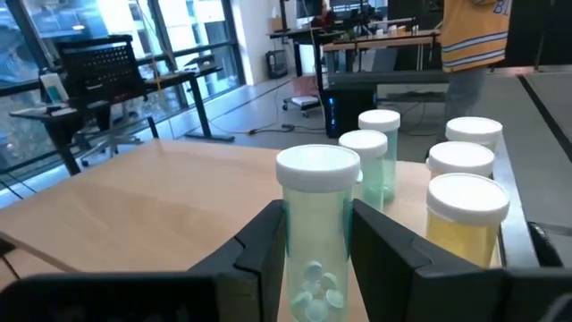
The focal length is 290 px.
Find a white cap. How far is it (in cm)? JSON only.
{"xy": [316, 166], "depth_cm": 8.8}
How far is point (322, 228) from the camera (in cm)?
9.3
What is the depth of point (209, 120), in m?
3.757
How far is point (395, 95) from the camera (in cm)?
291.3
